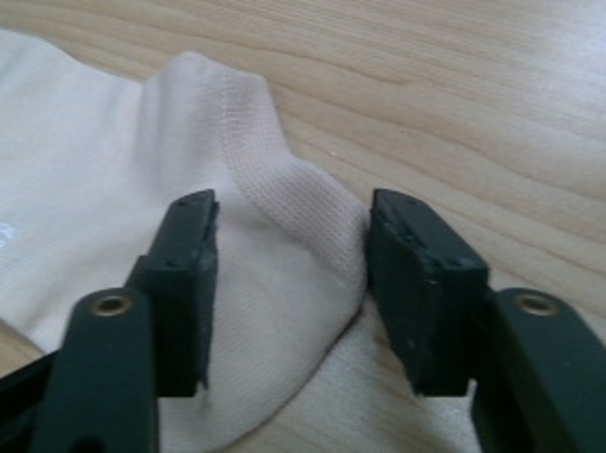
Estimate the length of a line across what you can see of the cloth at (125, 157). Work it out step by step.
Real span ≈ 8.2 cm
Edges: (15, 327), (193, 54)
Apparent span = √((193 − 15)² + (327 − 54)²) = 326 px
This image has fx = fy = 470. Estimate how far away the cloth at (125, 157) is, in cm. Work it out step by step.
Depth = focal length × real span ÷ apparent span = 470 × 8.2 ÷ 326 = 11.8 cm
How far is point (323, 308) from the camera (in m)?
0.090
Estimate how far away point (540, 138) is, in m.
0.124
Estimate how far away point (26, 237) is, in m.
0.109
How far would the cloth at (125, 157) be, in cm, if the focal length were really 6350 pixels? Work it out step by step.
Depth = focal length × real span ÷ apparent span = 6350 × 8.2 ÷ 326 = 159.7 cm
